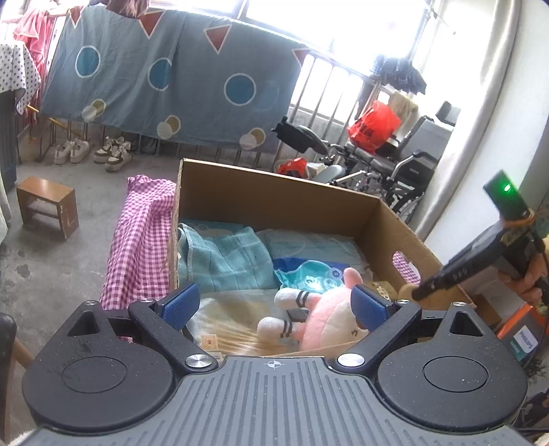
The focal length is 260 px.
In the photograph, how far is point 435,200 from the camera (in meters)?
1.052

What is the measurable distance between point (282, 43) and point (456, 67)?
53.54 inches

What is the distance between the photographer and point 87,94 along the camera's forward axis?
115.4 cm

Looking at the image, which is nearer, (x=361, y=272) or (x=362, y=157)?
(x=361, y=272)

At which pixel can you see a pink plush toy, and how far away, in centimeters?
(326, 316), 23.7 centimeters

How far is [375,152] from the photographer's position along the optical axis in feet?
4.758

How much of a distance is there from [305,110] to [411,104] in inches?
37.37

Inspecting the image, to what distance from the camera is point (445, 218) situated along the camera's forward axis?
3.311 feet

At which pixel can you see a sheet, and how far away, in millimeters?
[165,75], 1262 millimeters

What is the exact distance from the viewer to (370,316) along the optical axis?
0.108 meters

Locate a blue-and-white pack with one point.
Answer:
(309,271)

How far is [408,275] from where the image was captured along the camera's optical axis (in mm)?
386

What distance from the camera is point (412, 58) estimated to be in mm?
1706

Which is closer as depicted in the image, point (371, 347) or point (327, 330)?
point (371, 347)

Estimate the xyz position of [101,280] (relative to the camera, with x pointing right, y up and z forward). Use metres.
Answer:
(-0.607, -0.186, 0.722)

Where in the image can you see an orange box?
(522, 336)

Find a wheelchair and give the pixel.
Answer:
(395, 165)

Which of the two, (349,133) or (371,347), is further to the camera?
(349,133)

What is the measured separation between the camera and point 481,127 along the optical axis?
0.808 m

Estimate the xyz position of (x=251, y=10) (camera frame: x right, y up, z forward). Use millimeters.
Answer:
(-177, 1463, 1288)

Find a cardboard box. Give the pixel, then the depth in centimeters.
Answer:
[275, 192], 38.8 centimeters

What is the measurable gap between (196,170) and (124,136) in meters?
1.516

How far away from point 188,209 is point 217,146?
4.655 ft
